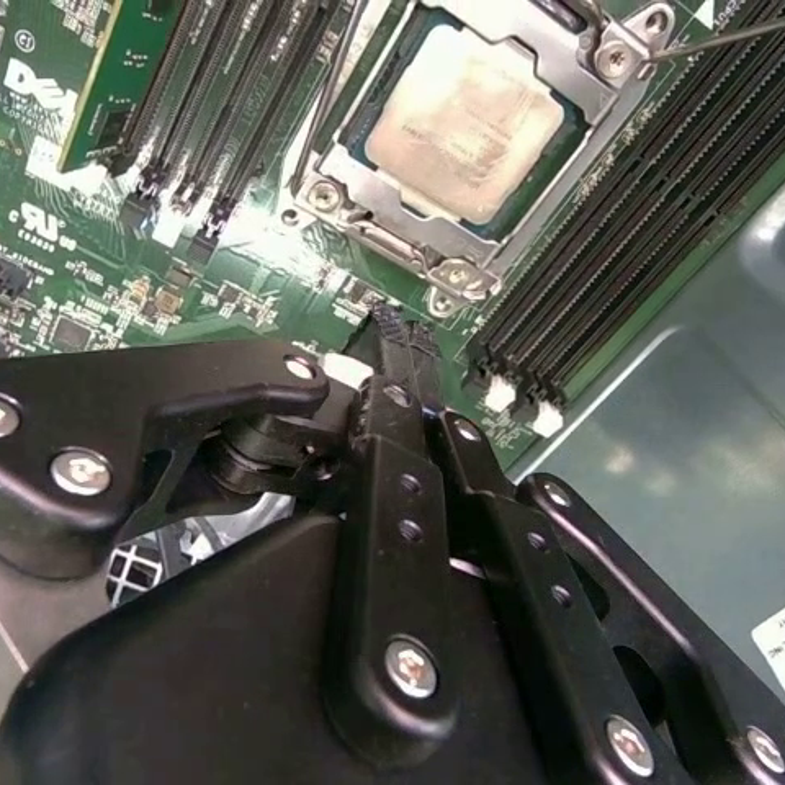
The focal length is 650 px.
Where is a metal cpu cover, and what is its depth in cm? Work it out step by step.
Location: (452, 159)
Edge pixels: (391, 38), (577, 179)
Span in the image = sqrt((577 - 391)^2 + (179 - 38)^2) = 233 px
Actual span ≈ 6.5 cm
Depth = focal length * actual span / span in the image = 650 * 6.5 / 233 = 18.1 cm
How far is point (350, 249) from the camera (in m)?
0.200
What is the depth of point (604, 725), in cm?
6.6
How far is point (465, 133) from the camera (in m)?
0.173
